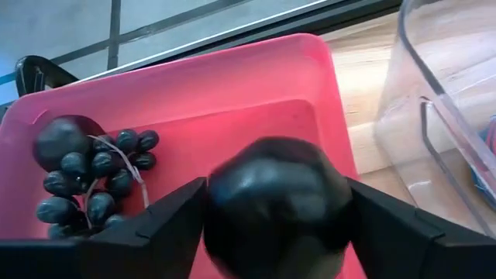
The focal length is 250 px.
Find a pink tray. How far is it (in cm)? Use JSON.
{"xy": [219, 99], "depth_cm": 22.6}
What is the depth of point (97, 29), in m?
1.73
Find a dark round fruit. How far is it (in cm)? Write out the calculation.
Position in the image: (126, 139)
Endpoints: (126, 129), (126, 153)
Size in pixels = 153 − 129 = 24 px
True size ≈ 1.9 cm
Depth = focal length × true size ÷ size in pixels = 250 × 1.9 ÷ 24 = 19.8 cm
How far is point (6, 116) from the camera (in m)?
0.20
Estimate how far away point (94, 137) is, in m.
0.20
